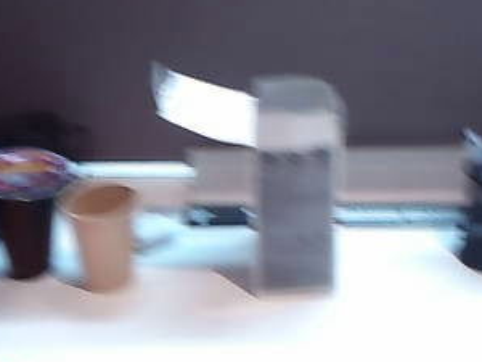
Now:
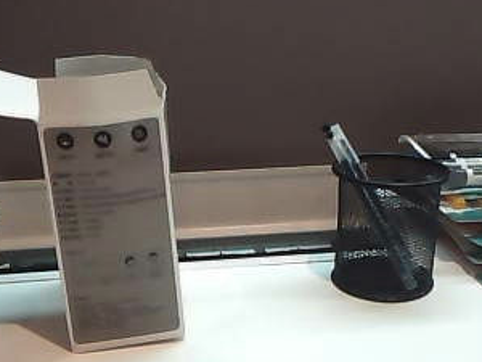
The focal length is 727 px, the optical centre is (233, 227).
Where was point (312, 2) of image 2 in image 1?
[460, 10]
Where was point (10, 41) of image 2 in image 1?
[209, 40]
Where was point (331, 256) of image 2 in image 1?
[457, 232]
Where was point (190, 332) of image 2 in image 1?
[341, 285]
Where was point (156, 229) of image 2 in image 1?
[323, 219]
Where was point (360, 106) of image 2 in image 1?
out of view
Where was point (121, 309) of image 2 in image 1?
[293, 271]
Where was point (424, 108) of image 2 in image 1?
out of view
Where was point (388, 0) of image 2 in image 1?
out of view
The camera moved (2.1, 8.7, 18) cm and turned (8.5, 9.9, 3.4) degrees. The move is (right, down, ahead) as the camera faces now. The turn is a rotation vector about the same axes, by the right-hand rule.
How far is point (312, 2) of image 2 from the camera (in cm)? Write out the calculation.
Match in image 1: (460, 10)
Lens distortion: small
Without the rotation = (460, 10) rotated by (-8.5, -9.9, -3.4) degrees = (314, 120)
Disparity in y = 120 - 2 = 118 px
Pixels from centre = 120 - 227 = -107 px
Depth = (focal length × move down - pixels from centre × move ahead) / disparity = (727 × 8.7 - (-107) × 18) / 118 = (6324.9 - (-1926)) / 118 = 8250.9 / 118 = 69.9 cm
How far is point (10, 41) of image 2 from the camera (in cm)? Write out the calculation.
Match in image 1: (209, 40)
Lens distortion: small
Without the rotation = (209, 40) rotated by (-8.5, -9.9, -3.4) degrees = (76, 154)
Disparity in y = 154 - 41 = 113 px
Pixels from centre = 154 - 227 = -73 px
Depth = (focal length × move down - pixels from centre × move ahead) / disparity = (727 × 8.7 - (-73) × 18) / 113 = (6324.9 - (-1314)) / 113 = 7638.9 / 113 = 67.6 cm
